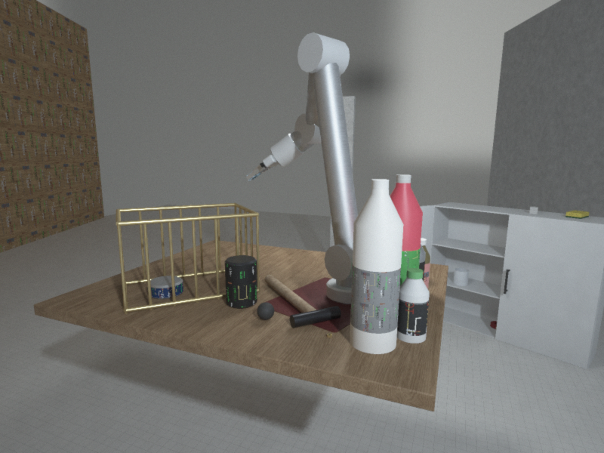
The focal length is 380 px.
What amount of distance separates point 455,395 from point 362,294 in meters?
1.14

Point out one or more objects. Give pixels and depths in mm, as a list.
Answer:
- bottle [413,308]: 723 mm
- ball [265,311]: 814 mm
- hammer [303,306]: 847 mm
- can [165,287]: 936 mm

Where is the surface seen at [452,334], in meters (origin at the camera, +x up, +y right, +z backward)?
(-0.579, 0.805, -2.054)

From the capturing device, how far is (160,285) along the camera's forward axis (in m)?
0.94

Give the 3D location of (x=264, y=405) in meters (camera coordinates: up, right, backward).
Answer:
(-0.686, -0.143, -1.471)

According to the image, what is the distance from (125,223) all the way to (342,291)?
50.8 cm

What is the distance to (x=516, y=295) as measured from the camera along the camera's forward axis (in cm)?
190.4

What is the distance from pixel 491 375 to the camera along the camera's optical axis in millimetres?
1682

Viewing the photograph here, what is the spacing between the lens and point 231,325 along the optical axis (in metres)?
0.81

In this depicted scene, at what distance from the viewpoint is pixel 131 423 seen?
136.9 cm

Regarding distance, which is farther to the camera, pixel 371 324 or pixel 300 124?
pixel 300 124

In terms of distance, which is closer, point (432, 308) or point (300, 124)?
point (432, 308)

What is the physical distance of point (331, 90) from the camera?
0.90 meters

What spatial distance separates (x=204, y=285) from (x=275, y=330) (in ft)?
1.11

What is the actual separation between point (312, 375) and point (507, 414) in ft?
3.83

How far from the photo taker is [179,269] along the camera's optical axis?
3.880 feet

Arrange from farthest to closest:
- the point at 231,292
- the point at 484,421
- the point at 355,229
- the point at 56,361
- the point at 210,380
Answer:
the point at 56,361 → the point at 210,380 → the point at 484,421 → the point at 231,292 → the point at 355,229

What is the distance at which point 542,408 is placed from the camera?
1.47 meters
